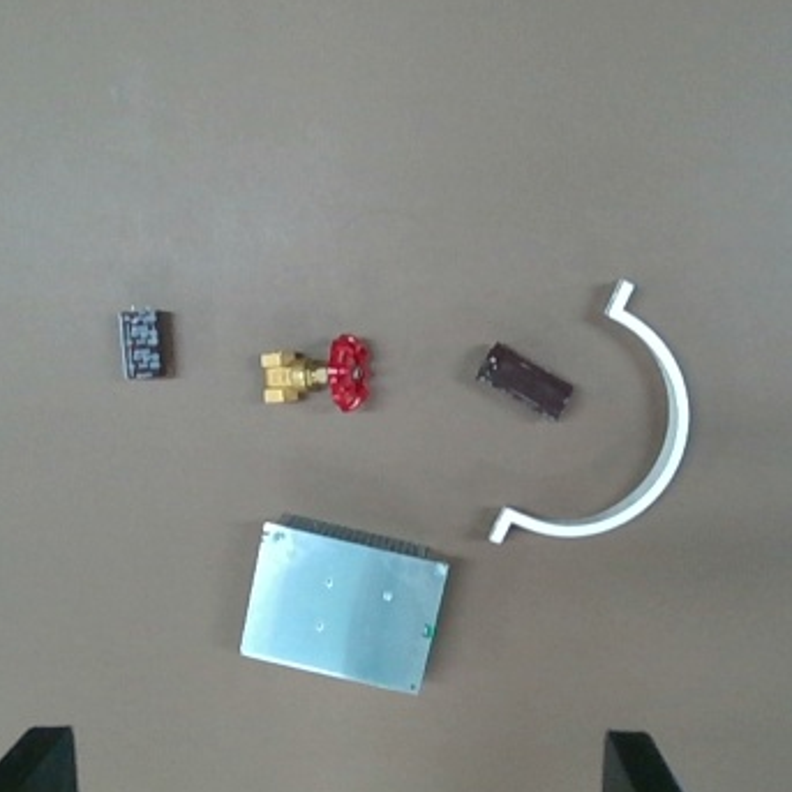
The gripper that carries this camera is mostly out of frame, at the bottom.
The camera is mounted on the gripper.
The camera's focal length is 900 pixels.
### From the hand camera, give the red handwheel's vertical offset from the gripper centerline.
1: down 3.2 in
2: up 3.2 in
2

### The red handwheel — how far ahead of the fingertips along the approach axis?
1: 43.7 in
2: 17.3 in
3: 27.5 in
2

